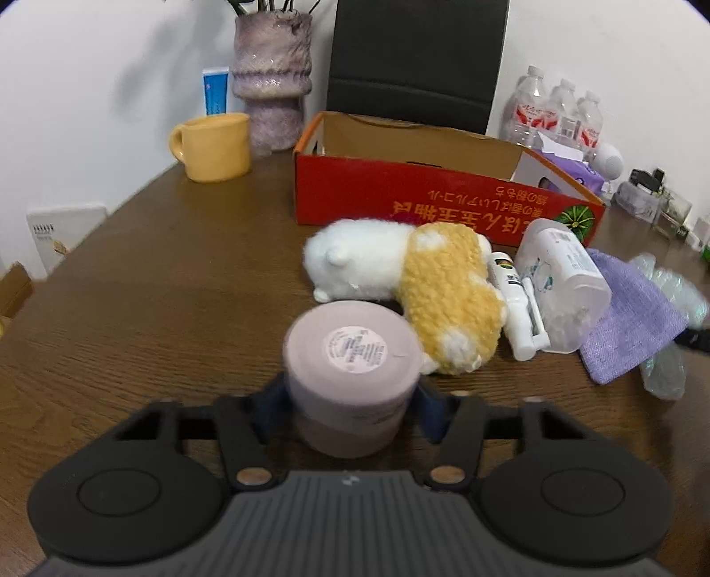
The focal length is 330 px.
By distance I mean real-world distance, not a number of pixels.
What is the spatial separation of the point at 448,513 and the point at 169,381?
166 millimetres

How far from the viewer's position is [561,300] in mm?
177

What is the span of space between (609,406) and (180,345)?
28.4cm

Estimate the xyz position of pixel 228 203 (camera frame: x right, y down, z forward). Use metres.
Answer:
(-0.135, -0.103, 0.336)

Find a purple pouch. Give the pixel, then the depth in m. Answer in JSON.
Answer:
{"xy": [630, 323], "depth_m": 0.178}

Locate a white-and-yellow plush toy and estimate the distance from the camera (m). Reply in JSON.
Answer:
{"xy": [443, 292], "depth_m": 0.165}

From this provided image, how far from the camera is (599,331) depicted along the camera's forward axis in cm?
19.4

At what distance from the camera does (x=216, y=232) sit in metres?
0.288

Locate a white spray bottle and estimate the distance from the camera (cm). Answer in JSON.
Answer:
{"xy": [517, 306], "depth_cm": 19.8}

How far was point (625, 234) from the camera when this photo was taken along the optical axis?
0.426m

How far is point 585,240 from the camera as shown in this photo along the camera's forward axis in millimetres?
302

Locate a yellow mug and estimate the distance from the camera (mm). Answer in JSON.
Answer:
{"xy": [215, 146], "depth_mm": 357}

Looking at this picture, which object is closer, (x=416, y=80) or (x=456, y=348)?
(x=456, y=348)

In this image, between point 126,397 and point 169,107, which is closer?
point 126,397

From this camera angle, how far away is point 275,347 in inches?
7.54

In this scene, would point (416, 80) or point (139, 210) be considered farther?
point (416, 80)

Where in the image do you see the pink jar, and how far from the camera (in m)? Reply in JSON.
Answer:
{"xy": [352, 355], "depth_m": 0.123}

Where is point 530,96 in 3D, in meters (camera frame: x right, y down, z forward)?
(0.324, -0.367, 0.455)

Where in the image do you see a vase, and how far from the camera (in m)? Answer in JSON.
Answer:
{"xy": [271, 84], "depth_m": 0.413}

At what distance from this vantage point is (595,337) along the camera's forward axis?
193 mm

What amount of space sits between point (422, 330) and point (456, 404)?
65 millimetres

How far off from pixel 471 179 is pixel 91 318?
1.085 feet

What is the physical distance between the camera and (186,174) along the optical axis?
393 millimetres
